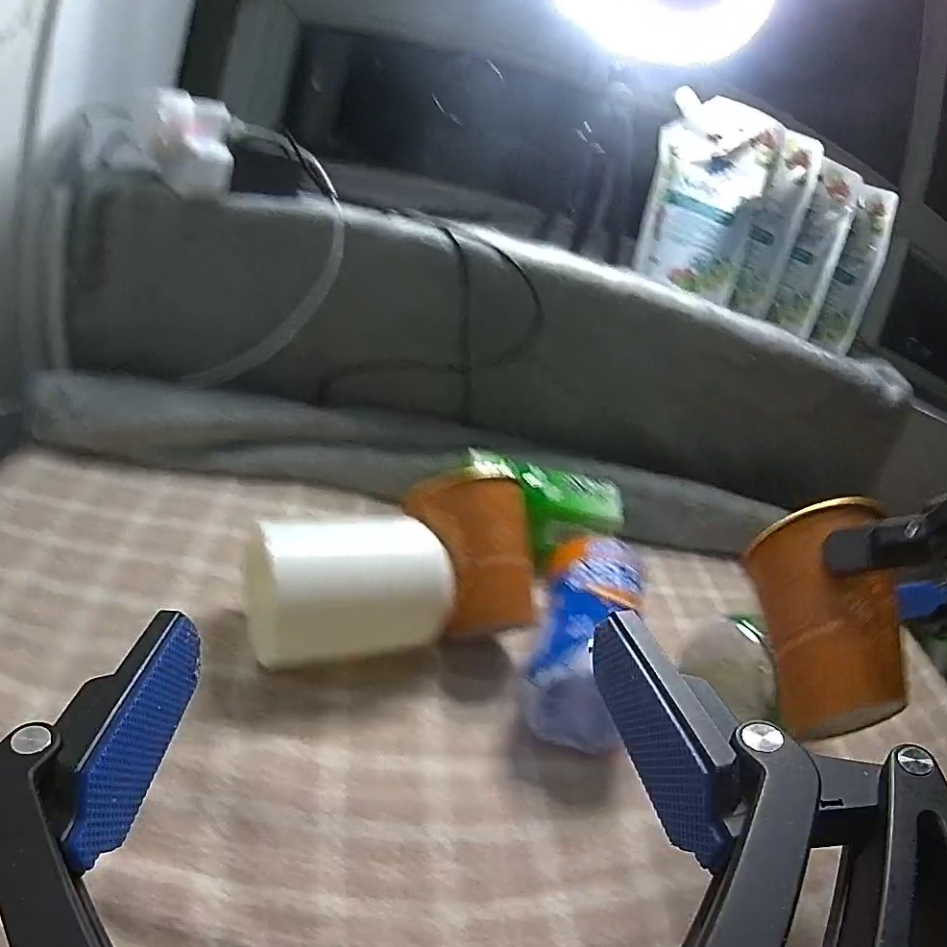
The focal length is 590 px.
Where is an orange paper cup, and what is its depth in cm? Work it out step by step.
Location: (474, 516)
Opposite edges: (456, 473), (493, 631)
Size in pixels = sqrt((493 - 456)**2 + (631 - 473)**2) = 162 px
True size ~ 8.9 cm
Distance from the camera = focal length * true size / size in pixels = 590 * 8.9 / 162 = 32.4 cm
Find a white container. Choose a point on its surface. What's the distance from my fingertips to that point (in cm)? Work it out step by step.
Where the fingertips would meet: pixel (396, 613), depth ~ 13.1 cm
White container: pixel (336, 590), depth ~ 27.0 cm
Ahead = object depth - fingertip depth = 27.0 - 13.1 = 13.9 cm
Right of the fingertips ~ -2.8 cm
Down from the fingertips ~ 2.6 cm
Total distance = sqrt(ahead**2 + right**2 + down**2) = sqrt(13.9**2 + (-2.8)**2 + 2.6**2) = 14.4 cm
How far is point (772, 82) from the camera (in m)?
0.94
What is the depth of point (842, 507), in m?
0.19
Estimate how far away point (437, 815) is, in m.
0.23
